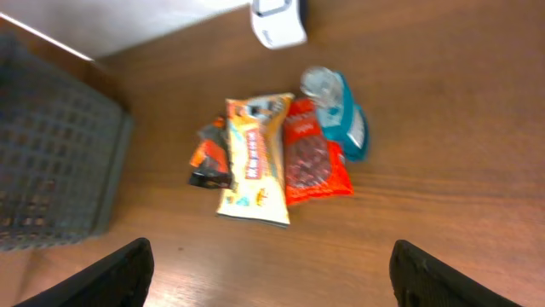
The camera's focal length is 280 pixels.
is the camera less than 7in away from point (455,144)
no
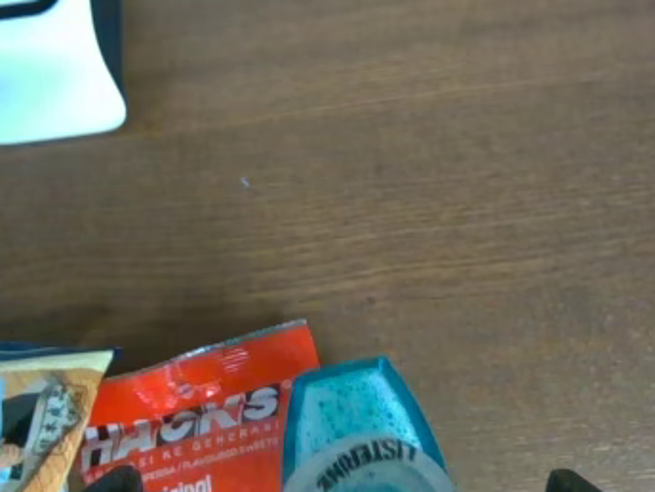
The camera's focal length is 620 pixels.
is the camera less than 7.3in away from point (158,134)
no
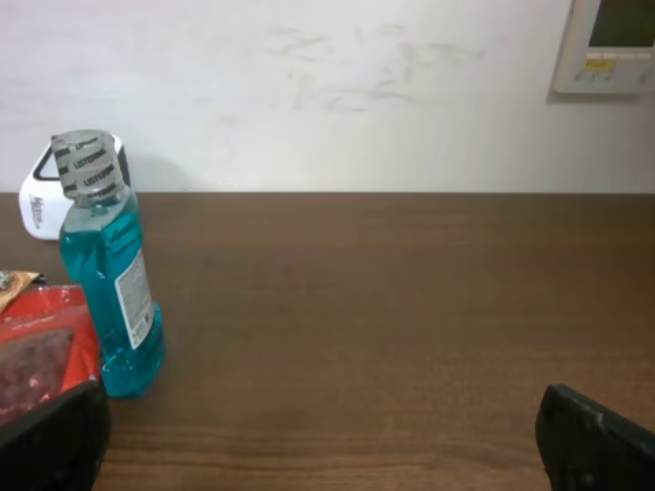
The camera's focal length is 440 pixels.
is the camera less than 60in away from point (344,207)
yes
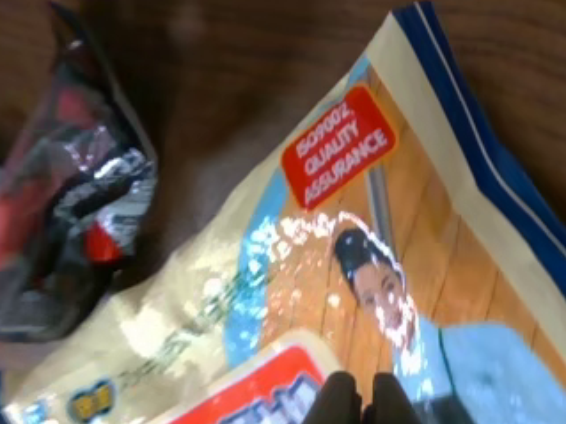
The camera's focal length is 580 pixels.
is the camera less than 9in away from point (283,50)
yes
